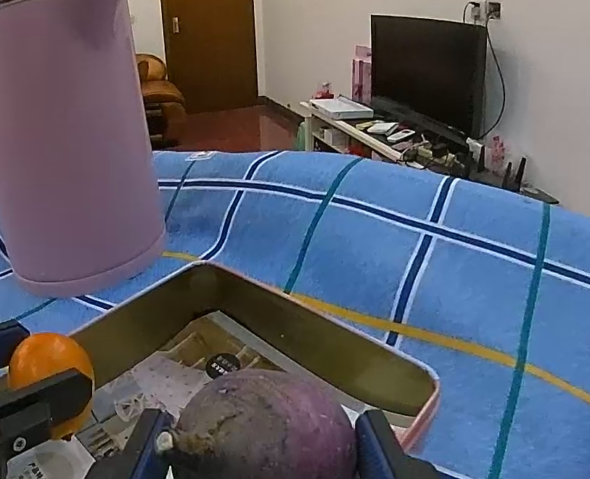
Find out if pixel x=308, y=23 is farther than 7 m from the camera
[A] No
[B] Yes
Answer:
A
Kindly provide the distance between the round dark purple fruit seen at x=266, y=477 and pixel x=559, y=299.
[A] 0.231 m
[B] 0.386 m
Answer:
A
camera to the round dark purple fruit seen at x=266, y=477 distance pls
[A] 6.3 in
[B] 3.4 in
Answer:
B
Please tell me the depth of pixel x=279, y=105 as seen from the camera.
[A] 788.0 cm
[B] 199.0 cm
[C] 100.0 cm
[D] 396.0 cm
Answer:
D
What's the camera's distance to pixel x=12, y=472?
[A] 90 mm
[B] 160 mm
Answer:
B
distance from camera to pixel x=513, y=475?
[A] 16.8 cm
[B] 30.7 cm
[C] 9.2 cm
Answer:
A
